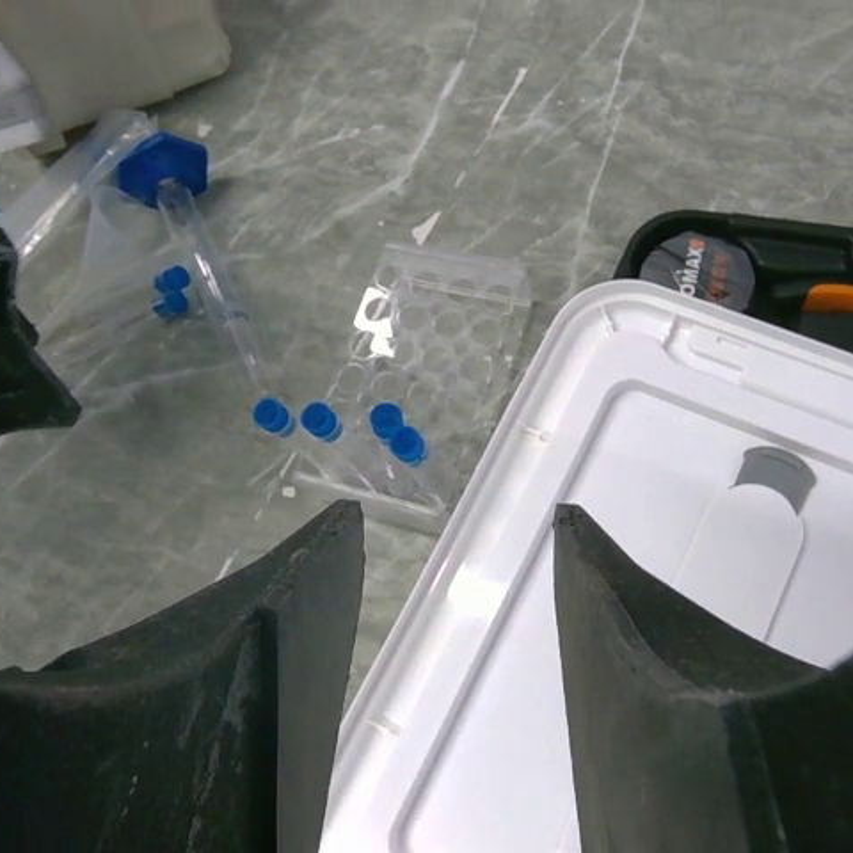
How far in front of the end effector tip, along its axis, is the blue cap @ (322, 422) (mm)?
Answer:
117 mm
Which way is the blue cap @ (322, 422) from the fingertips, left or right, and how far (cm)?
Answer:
6.0 cm left
